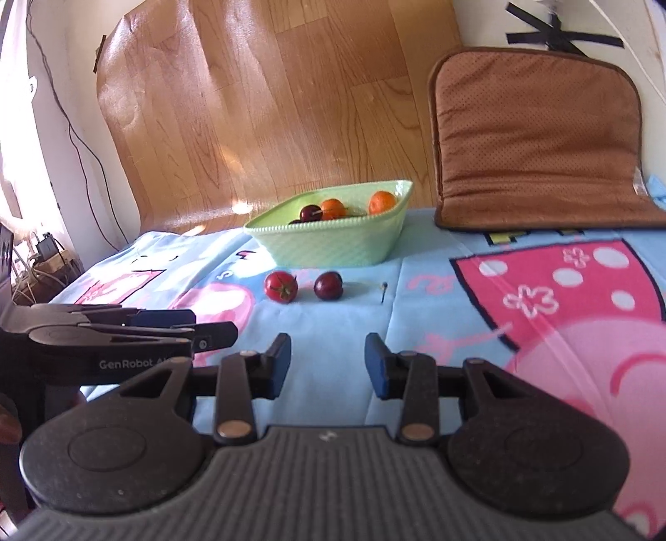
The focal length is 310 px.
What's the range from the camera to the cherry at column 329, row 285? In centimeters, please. 25.5
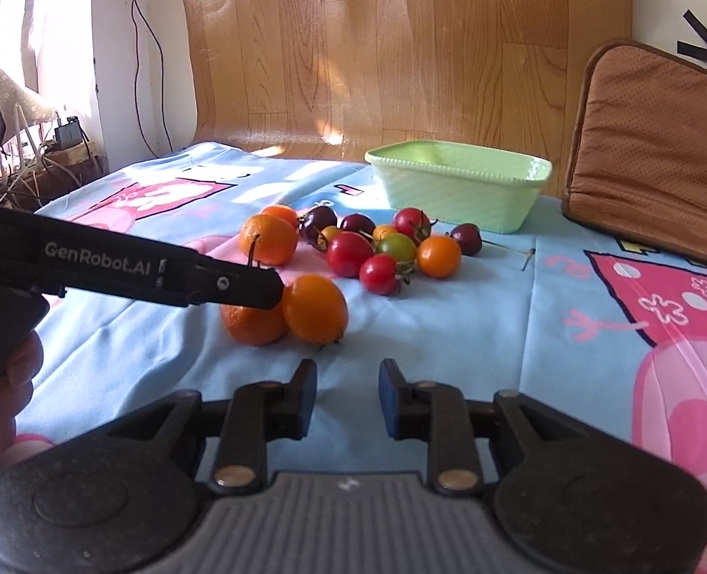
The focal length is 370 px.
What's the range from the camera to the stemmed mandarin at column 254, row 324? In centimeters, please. 18.1
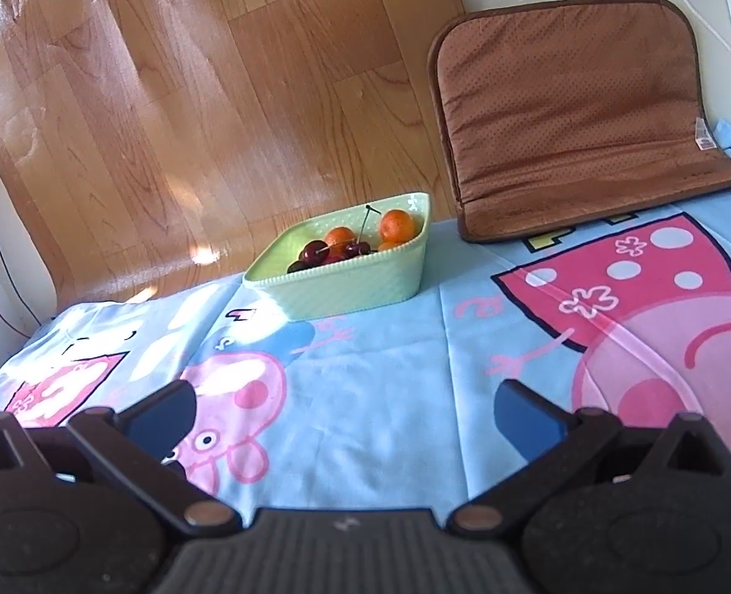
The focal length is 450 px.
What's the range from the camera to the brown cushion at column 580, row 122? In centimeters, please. 49.4
